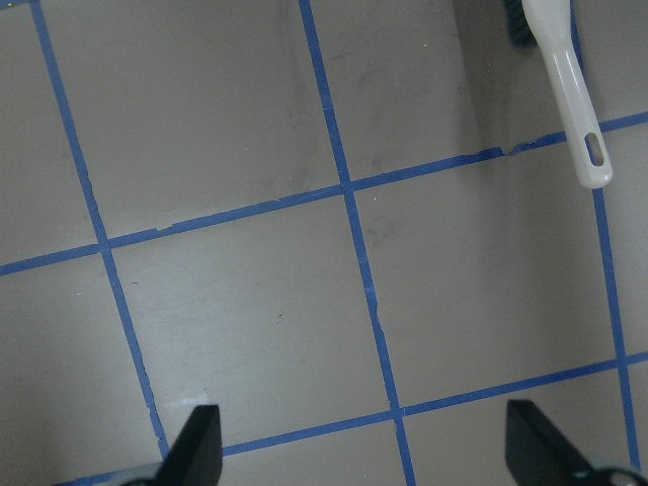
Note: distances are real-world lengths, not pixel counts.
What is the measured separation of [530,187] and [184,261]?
347mm

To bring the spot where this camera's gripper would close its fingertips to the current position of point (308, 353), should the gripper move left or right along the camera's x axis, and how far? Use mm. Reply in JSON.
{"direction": "left", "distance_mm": 33}

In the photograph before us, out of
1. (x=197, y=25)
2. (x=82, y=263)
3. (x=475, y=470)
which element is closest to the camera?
(x=197, y=25)

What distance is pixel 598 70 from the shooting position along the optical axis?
1.452 ft

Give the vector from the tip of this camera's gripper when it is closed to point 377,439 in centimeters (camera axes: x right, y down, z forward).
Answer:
(3.9, 15.1, 33.4)

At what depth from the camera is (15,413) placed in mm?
486

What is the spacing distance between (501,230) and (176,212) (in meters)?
0.320

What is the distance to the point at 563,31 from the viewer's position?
1.256 feet

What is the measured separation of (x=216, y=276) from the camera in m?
0.466

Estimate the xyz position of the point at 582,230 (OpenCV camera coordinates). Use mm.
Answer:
(251, -9, 464)

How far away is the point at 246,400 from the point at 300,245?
17.3 centimetres

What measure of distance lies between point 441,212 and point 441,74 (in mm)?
130

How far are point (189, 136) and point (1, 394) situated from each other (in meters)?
0.334

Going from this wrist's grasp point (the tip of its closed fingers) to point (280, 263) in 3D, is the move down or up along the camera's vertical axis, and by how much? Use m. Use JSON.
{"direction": "up", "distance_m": 0.036}

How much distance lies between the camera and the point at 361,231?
0.462 meters

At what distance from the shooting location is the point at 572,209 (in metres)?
0.461

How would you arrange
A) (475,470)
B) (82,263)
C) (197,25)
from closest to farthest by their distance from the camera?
(197,25) < (82,263) < (475,470)

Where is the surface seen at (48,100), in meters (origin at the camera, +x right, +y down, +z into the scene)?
(-0.265, -0.131, 0.438)

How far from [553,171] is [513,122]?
0.206ft

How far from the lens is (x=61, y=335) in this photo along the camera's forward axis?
1.553 ft

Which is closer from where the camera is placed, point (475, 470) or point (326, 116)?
point (326, 116)

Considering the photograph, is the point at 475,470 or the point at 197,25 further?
the point at 475,470

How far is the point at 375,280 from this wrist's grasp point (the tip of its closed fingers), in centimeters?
31.2

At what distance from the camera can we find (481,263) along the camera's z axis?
0.468m

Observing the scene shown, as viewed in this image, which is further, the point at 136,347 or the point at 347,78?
the point at 136,347

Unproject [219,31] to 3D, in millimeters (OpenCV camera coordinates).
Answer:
(-103, -193, 433)

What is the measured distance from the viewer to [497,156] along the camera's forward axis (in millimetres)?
453
